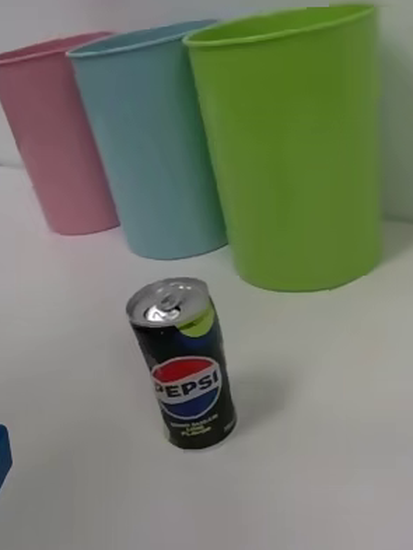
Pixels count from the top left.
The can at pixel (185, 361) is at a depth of 32.4 cm.
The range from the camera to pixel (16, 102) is 63.8 cm.
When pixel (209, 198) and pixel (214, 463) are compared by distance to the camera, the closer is pixel (214, 463).
